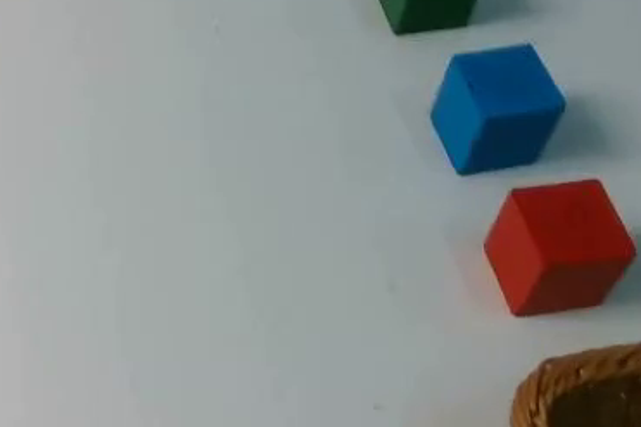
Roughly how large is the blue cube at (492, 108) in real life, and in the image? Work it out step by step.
Real span ≈ 7.8 cm
Endpoints: (432, 119), (563, 96)
Apparent span = √((563 − 432)² + (119 − 96)²) = 133 px
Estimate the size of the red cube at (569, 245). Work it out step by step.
Real span ≈ 7.3 cm
Endpoints: (487, 257), (629, 237)
Apparent span = √((629 − 487)² + (257 − 237)²) = 143 px
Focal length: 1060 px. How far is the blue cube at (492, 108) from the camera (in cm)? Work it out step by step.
Distance from the camera = focal length × real span / apparent span = 1060 × 7.8 / 133 = 62.2 cm
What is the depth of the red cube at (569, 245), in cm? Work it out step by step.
Distance from the camera = focal length × real span / apparent span = 1060 × 7.3 / 143 = 54.1 cm
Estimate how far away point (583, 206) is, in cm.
54.4
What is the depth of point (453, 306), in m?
0.562
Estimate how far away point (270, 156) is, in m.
0.617
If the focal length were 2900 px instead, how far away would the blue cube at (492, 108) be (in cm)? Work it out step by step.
Distance from the camera = focal length × real span / apparent span = 2900 × 7.8 / 133 = 170.1 cm
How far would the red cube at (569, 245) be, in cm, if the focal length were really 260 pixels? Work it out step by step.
Distance from the camera = focal length × real span / apparent span = 260 × 7.3 / 143 = 13.3 cm
